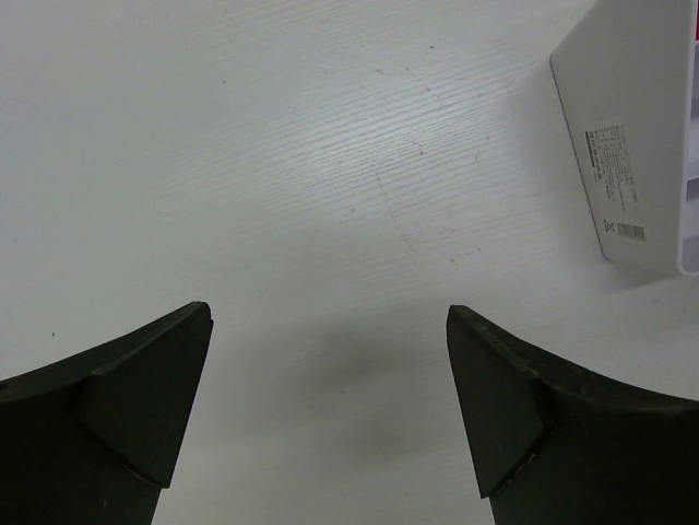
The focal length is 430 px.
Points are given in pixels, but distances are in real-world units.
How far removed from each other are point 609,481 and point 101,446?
0.090m

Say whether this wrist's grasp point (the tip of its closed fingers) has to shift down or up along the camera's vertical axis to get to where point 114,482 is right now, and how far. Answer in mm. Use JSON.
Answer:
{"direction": "down", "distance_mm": 29}

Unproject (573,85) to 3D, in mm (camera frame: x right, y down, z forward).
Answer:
(135, -105, 247)

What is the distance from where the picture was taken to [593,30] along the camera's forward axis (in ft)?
0.696

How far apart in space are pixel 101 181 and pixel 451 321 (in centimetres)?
27.3

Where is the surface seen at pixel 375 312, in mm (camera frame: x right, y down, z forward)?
(23, 31, 292)

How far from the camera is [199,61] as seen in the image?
28.9 centimetres

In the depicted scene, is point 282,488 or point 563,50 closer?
point 563,50

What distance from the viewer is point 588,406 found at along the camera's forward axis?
63mm

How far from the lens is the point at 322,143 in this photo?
28.6cm

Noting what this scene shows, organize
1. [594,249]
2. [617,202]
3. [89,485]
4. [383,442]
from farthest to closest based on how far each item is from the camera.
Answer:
[383,442], [594,249], [617,202], [89,485]

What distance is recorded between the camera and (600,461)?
0.199 feet

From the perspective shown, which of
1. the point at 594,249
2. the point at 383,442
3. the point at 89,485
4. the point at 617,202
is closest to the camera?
the point at 89,485

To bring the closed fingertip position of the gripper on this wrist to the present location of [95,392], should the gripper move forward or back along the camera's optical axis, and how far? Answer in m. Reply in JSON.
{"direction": "back", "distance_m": 0.066}

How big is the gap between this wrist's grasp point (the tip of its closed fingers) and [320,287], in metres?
0.145

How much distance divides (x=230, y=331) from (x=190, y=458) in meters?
0.101

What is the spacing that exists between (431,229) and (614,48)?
13.4 cm

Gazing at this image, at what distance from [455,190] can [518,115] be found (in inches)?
2.42

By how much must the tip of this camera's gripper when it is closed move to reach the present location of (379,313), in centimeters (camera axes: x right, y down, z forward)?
(3.1, 1.5, 14.2)

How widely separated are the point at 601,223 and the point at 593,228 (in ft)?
0.035

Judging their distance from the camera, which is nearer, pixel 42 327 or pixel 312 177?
pixel 312 177

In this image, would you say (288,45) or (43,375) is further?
(288,45)

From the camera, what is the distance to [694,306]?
272mm

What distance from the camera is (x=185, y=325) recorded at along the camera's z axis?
0.128 meters

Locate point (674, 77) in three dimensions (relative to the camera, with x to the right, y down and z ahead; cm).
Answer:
(13.3, -7.6, 16.9)

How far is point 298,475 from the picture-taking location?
306 millimetres

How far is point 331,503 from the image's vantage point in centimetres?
30.6
